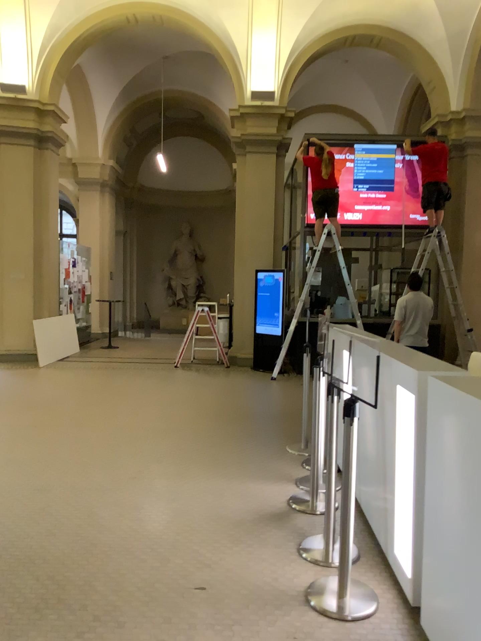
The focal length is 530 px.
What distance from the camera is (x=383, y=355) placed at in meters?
2.82

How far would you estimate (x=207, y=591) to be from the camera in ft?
8.56

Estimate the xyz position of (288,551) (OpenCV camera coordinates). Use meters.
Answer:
(0.27, 1.33, 3.02)

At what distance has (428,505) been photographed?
217 cm

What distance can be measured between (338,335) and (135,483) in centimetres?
200

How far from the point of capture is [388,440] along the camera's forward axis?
282cm

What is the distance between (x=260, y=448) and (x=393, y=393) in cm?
235

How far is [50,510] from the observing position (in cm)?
347

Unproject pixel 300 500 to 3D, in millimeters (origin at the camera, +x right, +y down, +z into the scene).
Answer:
(396, 1221, 3541)

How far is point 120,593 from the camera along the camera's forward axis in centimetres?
257

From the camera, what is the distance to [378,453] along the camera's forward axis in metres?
3.03

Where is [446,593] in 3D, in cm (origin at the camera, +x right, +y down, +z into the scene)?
(77, 104, 200)

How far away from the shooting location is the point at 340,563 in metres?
2.47

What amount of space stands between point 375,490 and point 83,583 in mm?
1654

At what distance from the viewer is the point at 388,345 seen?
282 centimetres
